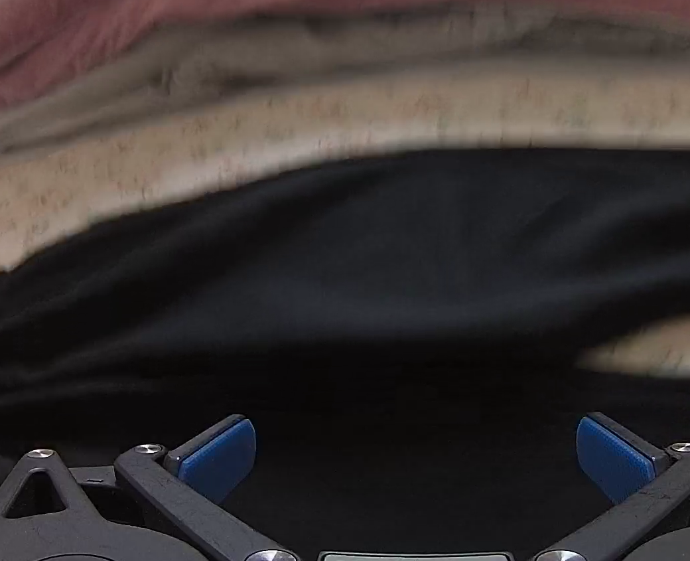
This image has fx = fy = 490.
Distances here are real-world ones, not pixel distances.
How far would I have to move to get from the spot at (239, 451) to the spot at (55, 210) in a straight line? 18.8 inches
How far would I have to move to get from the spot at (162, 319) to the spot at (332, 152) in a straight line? 8.3 inches
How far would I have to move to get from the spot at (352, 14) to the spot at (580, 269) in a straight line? 16.5 inches
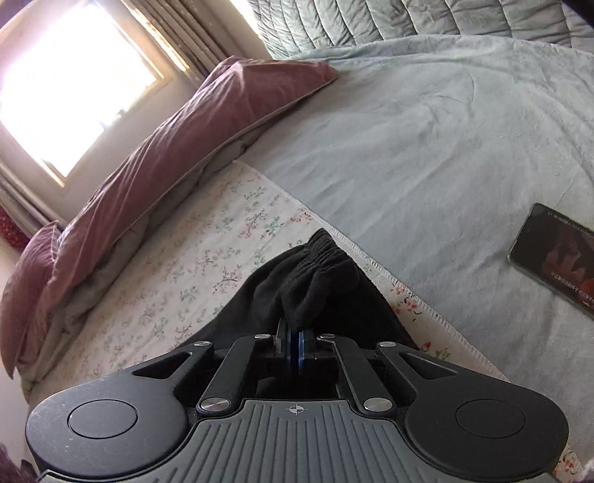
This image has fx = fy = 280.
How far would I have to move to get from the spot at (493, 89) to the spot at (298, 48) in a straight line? 37.7 inches
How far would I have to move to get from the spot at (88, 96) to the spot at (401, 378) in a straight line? 107.1 inches
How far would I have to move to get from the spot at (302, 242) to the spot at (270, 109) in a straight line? 18.7 inches
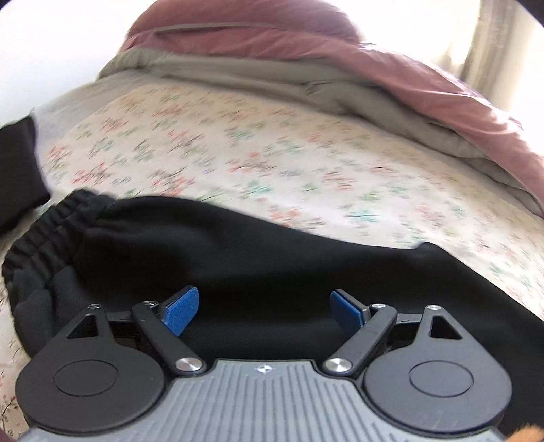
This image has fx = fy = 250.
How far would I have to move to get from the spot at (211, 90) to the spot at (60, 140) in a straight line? 12.9 inches
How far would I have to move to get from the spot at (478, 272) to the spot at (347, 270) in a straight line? 8.8 inches
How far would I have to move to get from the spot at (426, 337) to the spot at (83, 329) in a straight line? 4.8 inches
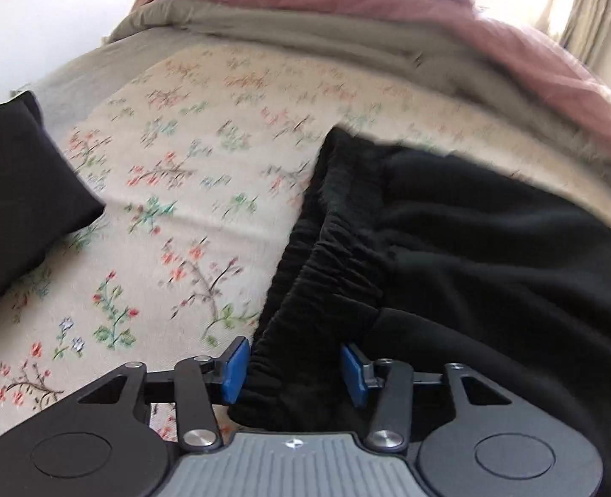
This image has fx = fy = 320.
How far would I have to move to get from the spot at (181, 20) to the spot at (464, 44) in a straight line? 22.1 inches
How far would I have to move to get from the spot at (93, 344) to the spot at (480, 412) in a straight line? 7.3 inches
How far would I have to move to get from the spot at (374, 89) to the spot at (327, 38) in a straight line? 6.9 inches
